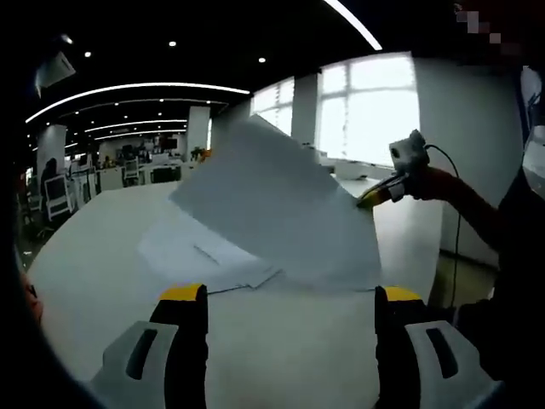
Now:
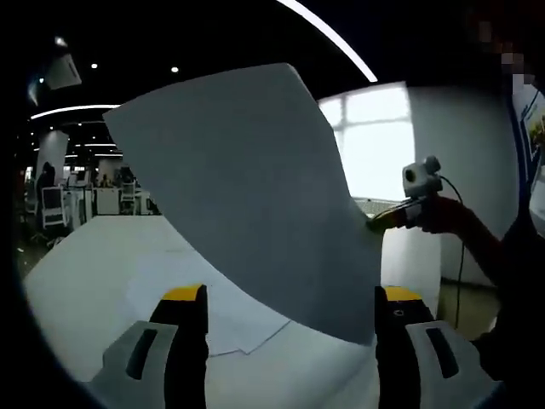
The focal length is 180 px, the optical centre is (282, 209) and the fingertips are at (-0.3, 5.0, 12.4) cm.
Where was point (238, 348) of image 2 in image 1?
[241, 285]
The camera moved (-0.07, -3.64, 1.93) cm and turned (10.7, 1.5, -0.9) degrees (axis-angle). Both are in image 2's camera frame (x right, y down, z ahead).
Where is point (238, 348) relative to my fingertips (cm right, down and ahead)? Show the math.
Same point in image 1: (241, 285)
Lens distortion: too large to triangulate
Depth by eye ≈ 15.3 cm
Right of the camera ≈ -4.9 cm
Down from the camera ≈ 15.5 cm
From the fingertips = (right, down, depth) - fingertips = (-4.9, 15.5, 15.3) - (-0.3, 5.0, 12.4) = (-4.6, 10.5, 2.9) cm
Between the fingers? no
